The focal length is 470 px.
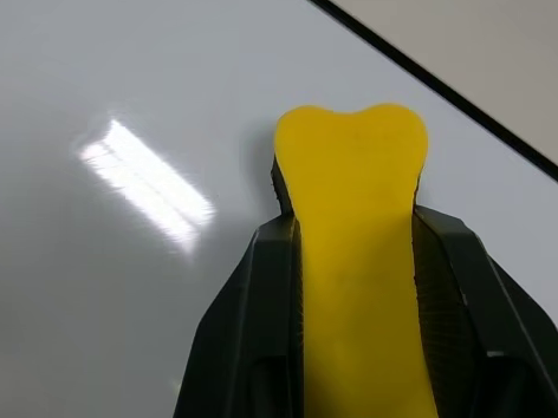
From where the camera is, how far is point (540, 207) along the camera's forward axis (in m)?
0.115

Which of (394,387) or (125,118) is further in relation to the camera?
(125,118)

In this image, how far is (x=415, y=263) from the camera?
0.295ft

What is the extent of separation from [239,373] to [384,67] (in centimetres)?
9.2

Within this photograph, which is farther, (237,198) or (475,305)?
(237,198)

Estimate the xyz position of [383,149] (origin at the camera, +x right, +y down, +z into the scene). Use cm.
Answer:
(2.2, -1.3, 9.8)

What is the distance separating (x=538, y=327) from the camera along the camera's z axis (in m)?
0.064

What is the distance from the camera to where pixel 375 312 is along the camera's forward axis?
0.088 m

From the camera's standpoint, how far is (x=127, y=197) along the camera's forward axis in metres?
0.116

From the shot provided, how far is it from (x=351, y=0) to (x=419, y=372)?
0.324 ft

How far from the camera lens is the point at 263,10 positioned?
0.127 meters

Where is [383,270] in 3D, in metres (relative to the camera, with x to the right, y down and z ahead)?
(0.020, 0.012, 0.091)

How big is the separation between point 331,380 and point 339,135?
4.9cm

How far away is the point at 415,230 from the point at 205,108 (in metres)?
0.063

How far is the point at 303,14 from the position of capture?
0.415 feet

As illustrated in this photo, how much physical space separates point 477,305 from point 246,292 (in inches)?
1.32

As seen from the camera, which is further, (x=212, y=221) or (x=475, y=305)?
(x=212, y=221)

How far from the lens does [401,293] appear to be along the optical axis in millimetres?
89

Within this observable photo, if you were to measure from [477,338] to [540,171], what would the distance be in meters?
0.073

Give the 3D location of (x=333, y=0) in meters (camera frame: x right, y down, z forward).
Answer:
(0.015, -0.059, 0.128)

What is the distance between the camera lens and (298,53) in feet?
0.406
